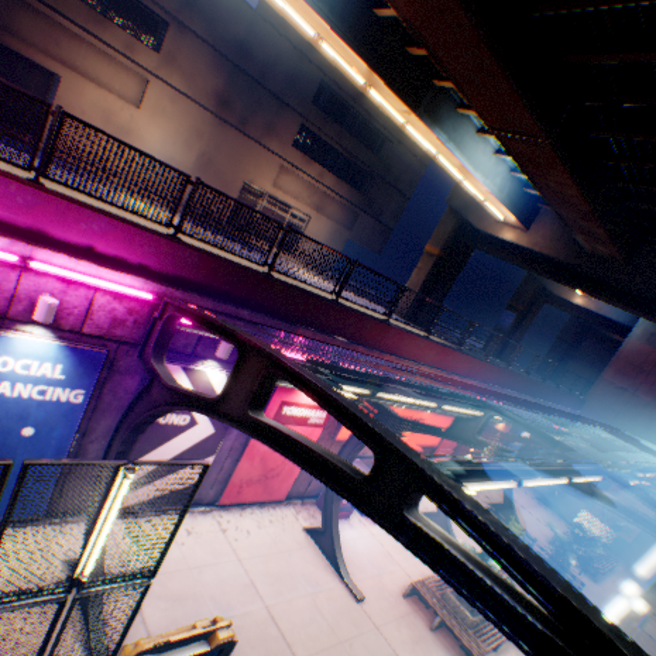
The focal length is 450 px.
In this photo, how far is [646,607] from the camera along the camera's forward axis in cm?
2153

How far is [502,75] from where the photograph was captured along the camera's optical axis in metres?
11.4

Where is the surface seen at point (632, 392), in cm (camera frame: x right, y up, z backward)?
(1948, -423, -2838)

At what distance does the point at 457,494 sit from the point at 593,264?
2227 centimetres

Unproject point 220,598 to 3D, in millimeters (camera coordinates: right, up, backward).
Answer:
(-2579, -6530, -10347)

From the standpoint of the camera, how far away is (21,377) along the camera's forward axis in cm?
844

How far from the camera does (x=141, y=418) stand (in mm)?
8381

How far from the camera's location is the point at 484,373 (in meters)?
19.6

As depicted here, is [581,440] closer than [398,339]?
No

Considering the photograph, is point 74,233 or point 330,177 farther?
point 330,177

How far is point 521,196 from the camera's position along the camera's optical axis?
920 inches

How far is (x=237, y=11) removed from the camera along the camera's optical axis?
27.2 m

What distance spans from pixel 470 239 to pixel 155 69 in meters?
20.5

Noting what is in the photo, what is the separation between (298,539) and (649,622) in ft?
61.7

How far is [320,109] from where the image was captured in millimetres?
32854

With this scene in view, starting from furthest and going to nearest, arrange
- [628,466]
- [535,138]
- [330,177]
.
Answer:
[330,177], [535,138], [628,466]

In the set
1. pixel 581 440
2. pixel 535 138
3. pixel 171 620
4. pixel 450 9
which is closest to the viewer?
pixel 171 620

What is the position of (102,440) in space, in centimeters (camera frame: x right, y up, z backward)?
(-513, -260, -1013)

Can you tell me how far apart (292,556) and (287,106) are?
28.1 m

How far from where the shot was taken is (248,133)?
3049 cm

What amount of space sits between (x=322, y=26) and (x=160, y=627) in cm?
1634

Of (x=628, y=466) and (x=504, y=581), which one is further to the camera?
(x=628, y=466)

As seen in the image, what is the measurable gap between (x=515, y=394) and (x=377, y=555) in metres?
11.4
